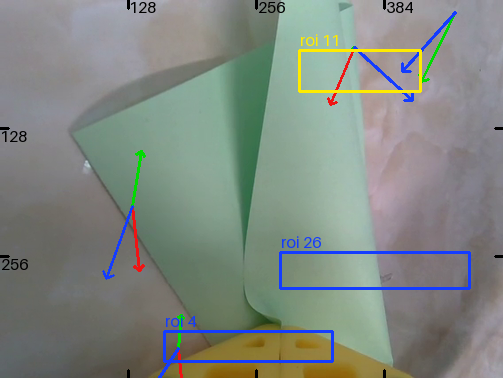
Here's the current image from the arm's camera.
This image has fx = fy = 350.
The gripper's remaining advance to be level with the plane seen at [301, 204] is 1.2cm.
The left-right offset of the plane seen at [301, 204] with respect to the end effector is 0.5cm right.
